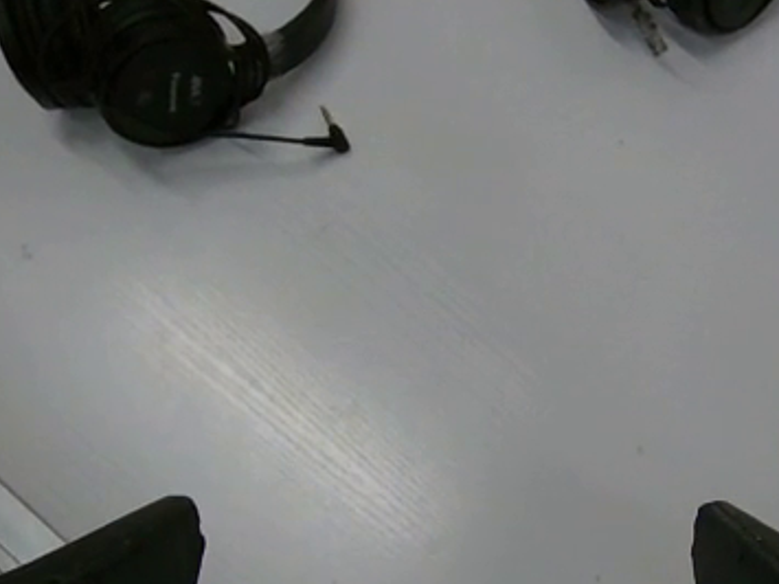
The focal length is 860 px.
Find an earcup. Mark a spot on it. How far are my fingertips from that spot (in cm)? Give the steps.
Where the fingertips would meet: pixel (441, 519), depth: about 14.9 cm
Earcup: pixel (165, 84), depth: about 38.6 cm
Forward = object depth - fingertip depth = 38.6 - 14.9 = 23.7 cm
Right of the fingertips: about -13.4 cm
Down from the fingertips: about -16.5 cm
Distance = sqrt(forward^2 + right^2 + down^2) = sqrt(23.7^2 + (-13.4)^2 + (-16.5)^2) = 31.8 cm
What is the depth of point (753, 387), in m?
0.409
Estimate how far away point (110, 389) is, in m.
0.394
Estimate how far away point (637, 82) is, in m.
0.450
